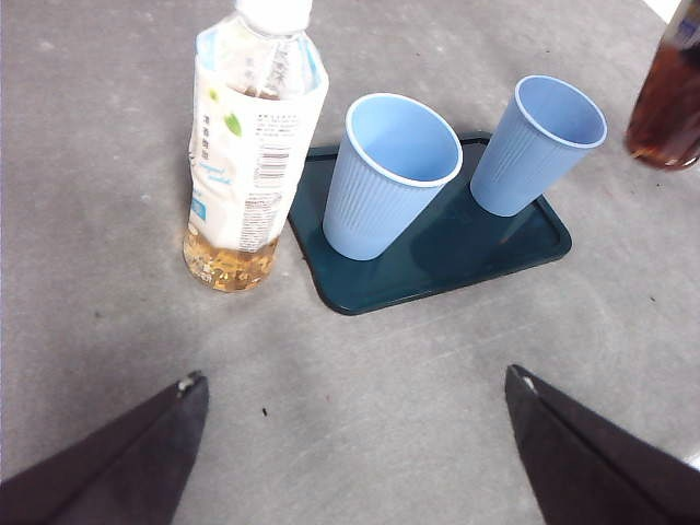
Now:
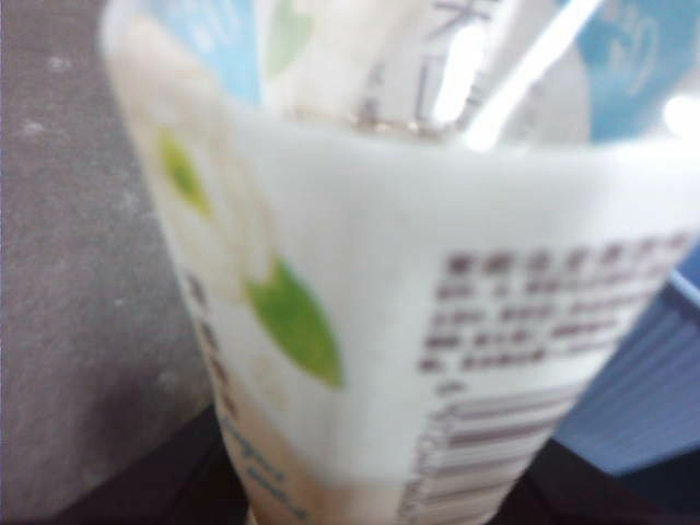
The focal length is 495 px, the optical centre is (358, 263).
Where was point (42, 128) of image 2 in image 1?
[51, 45]
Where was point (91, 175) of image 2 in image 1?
[88, 80]
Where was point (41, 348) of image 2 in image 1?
[74, 177]
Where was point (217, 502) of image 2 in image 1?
on the gripper
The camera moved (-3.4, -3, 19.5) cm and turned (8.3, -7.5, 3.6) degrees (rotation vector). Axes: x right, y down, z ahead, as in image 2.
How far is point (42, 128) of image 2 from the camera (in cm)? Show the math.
Match in image 1: (51, 45)
Lens distortion: small
With the camera's turn undone = (51, 45) rotated by (-8.3, 7.5, -3.6) degrees = (137, 153)
Parallax in x = 137 - 42 = 95 px
Pixels from centre = 137 - 358 = -221 px
Depth = (focal length * move right - pixels from centre * move ahead) / parallax = (495 * (-3.4) - (-221) * 19.5) / 95 = (-1683 - (-4309.5)) / 95 = 2626.5 / 95 = 27.6 cm
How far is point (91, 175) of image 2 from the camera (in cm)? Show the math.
Match in image 1: (88, 80)
Lens distortion: small
With the camera's turn undone = (88, 80) rotated by (-8.3, 7.5, -3.6) degrees = (168, 180)
Parallax in x = 168 - 91 = 77 px
Pixels from centre = 168 - 358 = -190 px
Depth = (focal length * move right - pixels from centre * move ahead) / parallax = (495 * (-3.4) - (-190) * 19.5) / 77 = (-1683 - (-3705)) / 77 = 2022 / 77 = 26.3 cm
